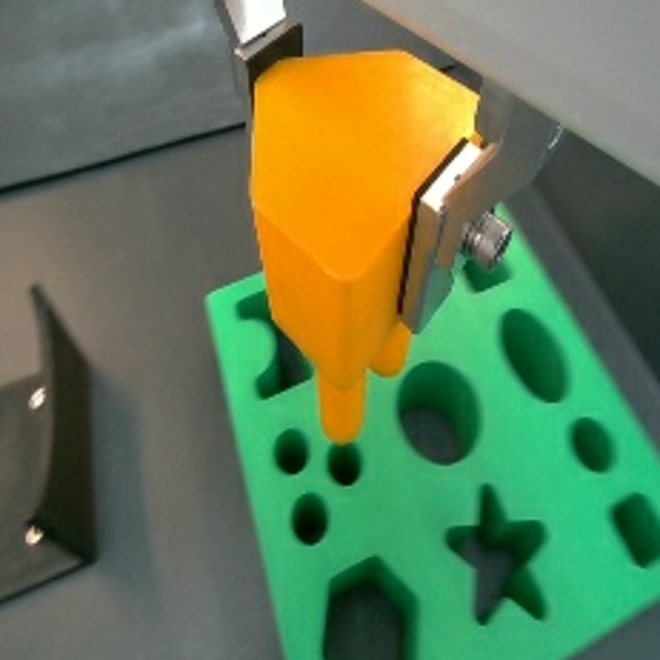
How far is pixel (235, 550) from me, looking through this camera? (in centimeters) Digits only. 28.6
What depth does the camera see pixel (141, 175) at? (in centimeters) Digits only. 42.9
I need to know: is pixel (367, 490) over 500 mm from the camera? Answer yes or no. No.
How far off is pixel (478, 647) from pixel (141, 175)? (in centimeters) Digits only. 40.4
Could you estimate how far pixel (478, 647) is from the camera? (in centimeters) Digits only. 22.1
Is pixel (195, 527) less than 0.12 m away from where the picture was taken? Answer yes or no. No.
